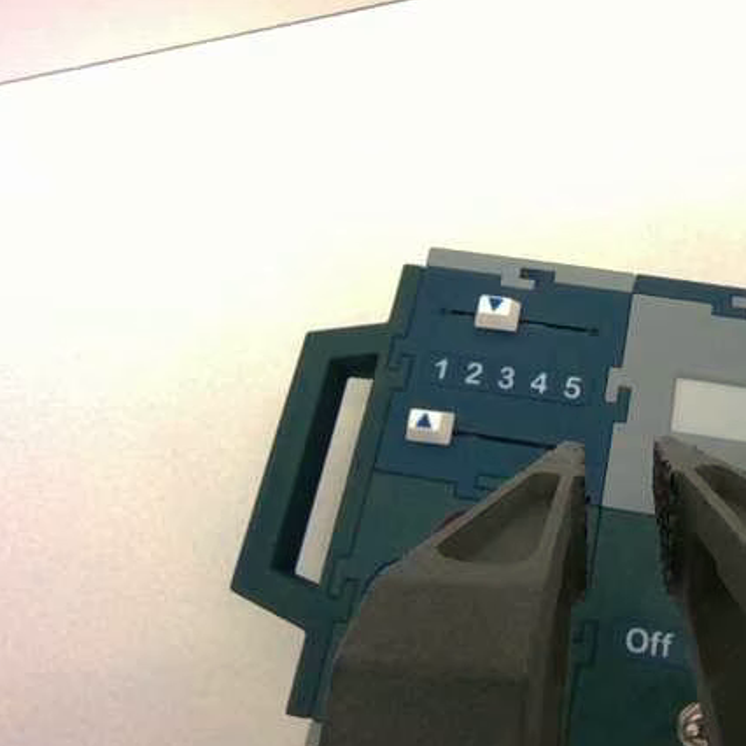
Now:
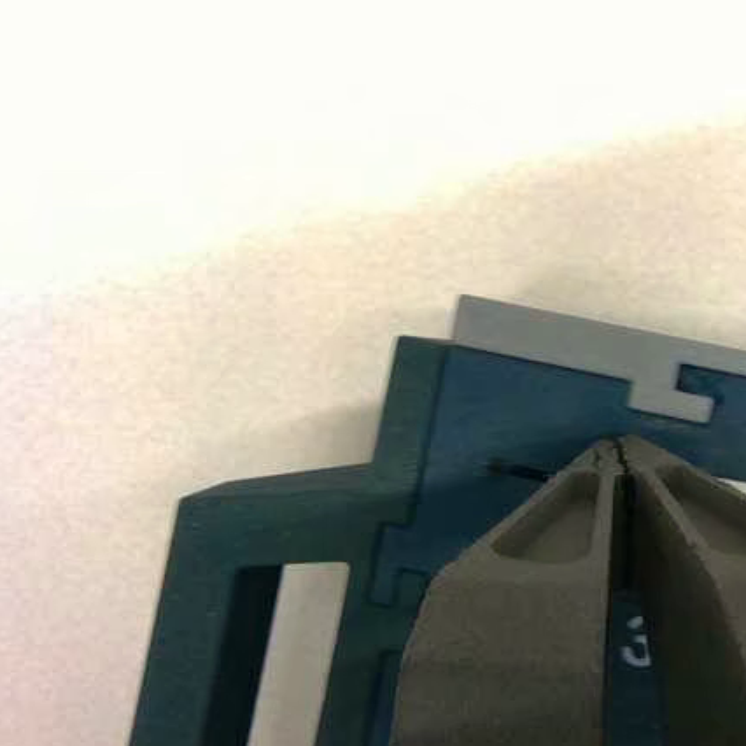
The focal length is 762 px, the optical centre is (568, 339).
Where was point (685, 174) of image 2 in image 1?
[554, 244]
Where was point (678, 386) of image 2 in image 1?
[520, 276]
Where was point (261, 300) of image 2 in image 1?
[331, 315]
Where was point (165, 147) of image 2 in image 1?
[286, 245]
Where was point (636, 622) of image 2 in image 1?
[504, 370]
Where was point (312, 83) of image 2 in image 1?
[364, 212]
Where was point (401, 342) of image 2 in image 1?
[406, 267]
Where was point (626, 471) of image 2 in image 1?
on the gripper
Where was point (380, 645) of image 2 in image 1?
[391, 386]
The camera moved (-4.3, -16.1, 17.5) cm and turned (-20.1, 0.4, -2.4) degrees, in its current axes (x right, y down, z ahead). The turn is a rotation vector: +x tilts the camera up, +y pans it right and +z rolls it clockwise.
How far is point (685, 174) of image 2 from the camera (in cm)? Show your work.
Same point in image 1: (554, 244)
Lens distortion: small
With the camera's turn undone = (554, 244) rotated by (20.1, -0.4, 2.4) degrees = (557, -53)
Parallax in y = -53 − 174 = -227 px
Pixels from centre = -53 − 339 = -392 px
Depth = (focal length × move down − pixels from centre × move ahead) ÷ parallax = (762 × (-16.1) − (-392) × 17.5) ÷ (-227) = (-12268.2 − (-6860)) ÷ (-227) = -5408.2 ÷ (-227) = 23.8 cm
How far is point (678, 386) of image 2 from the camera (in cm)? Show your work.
Same point in image 1: (520, 276)
Lens distortion: small
With the camera's turn undone = (520, 276) rotated by (20.1, -0.4, 2.4) degrees = (519, -16)
Parallax in y = -16 − 386 = -402 px
Pixels from centre = -16 − 339 = -355 px
Depth = (focal length × move down − pixels from centre × move ahead) ÷ parallax = (762 × (-16.1) − (-355) × 17.5) ÷ (-402) = (-12268.2 − (-6212.5)) ÷ (-402) = -6055.7 ÷ (-402) = 15.1 cm
